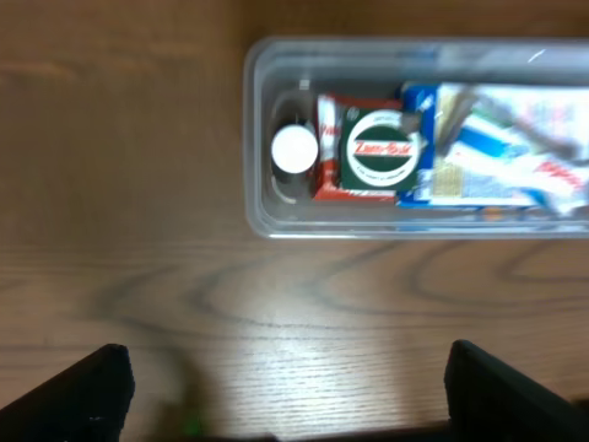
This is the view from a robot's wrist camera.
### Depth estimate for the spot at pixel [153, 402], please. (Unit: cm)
39.3 cm.

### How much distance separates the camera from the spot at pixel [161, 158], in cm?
36.7 cm.

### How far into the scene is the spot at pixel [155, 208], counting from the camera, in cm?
37.2 cm.

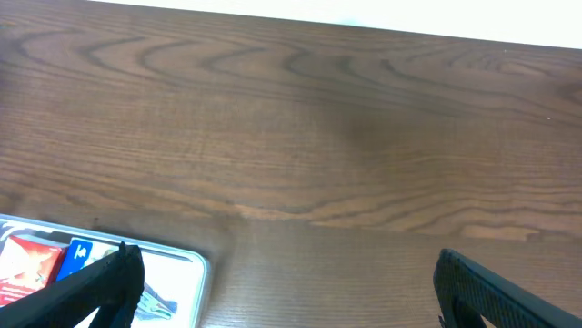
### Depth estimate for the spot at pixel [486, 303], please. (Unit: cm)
7.2 cm.

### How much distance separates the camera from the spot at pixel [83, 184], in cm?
42.7 cm.

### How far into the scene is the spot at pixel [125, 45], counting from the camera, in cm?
49.1 cm.

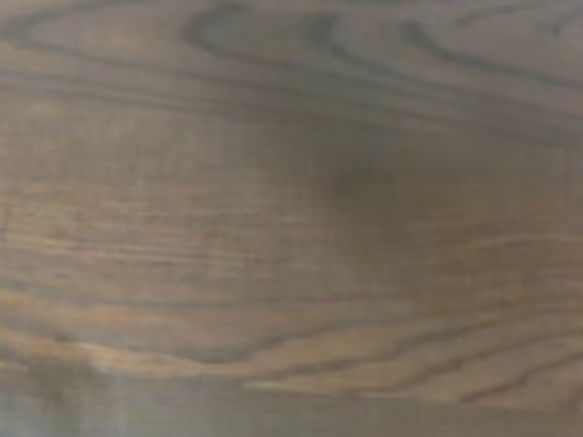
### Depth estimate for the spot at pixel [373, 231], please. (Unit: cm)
47.0 cm.

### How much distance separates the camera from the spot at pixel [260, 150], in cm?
47.5 cm.

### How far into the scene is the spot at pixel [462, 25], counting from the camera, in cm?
53.8 cm.

